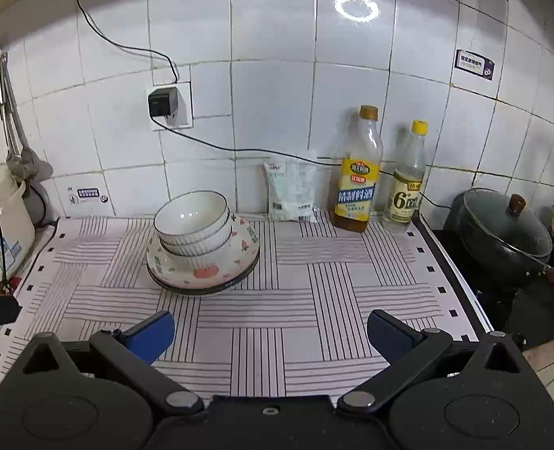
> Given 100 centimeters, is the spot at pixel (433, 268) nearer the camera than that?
yep
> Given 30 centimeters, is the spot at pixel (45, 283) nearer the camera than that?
nope
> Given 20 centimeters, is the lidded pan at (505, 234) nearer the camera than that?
nope
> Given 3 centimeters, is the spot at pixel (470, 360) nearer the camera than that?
nope
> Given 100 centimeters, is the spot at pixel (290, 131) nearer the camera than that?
yep
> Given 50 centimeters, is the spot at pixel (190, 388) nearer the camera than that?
yep
